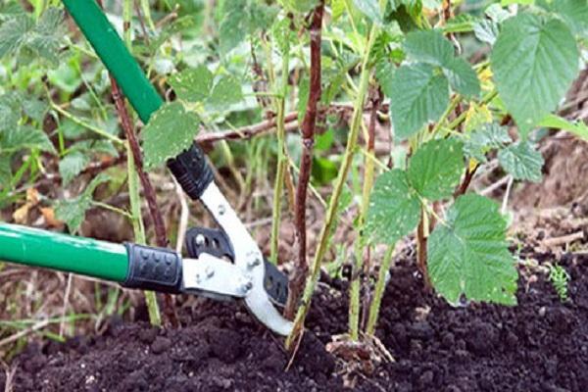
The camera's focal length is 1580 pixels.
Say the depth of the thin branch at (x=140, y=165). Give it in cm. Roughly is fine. 194 cm
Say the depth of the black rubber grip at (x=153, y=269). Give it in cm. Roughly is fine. 176 cm
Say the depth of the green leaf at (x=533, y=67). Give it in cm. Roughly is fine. 145 cm
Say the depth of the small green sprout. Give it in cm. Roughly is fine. 201 cm
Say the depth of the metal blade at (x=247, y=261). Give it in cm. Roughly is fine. 186 cm
